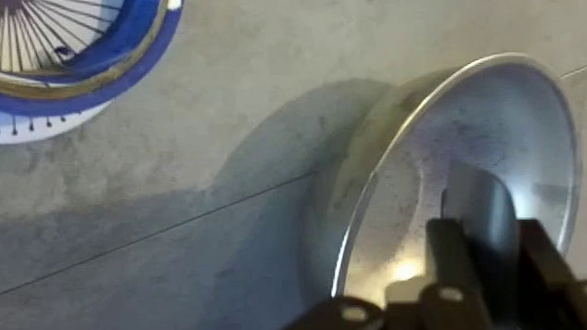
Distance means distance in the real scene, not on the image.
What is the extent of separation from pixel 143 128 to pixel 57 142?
3.5 cm

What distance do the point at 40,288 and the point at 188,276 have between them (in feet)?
0.223

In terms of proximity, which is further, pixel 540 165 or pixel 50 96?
pixel 540 165

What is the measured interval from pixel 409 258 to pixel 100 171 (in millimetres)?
214

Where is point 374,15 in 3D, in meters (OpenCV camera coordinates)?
(0.043, -0.078, 0.357)

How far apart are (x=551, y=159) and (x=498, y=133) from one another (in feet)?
0.114

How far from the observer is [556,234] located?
39.8cm

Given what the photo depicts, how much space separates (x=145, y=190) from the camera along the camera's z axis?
29.8cm

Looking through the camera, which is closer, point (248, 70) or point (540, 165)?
point (248, 70)

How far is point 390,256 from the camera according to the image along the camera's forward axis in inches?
16.25

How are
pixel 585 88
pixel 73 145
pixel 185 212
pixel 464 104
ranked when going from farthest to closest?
1. pixel 585 88
2. pixel 464 104
3. pixel 185 212
4. pixel 73 145

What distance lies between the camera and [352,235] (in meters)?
0.272

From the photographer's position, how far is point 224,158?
0.320m

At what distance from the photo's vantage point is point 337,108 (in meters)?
0.358

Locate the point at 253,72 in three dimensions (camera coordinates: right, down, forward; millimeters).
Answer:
(-18, -42, 318)

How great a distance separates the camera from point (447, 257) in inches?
5.57

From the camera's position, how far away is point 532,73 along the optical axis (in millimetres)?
340

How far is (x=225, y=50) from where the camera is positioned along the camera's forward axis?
30.5 centimetres

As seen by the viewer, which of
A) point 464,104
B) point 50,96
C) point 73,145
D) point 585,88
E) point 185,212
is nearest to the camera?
point 50,96

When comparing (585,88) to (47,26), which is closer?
(47,26)

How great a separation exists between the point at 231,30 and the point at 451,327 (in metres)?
0.219

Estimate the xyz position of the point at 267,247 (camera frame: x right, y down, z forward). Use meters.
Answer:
(-0.013, 0.043, 0.352)

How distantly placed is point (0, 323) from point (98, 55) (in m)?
0.112
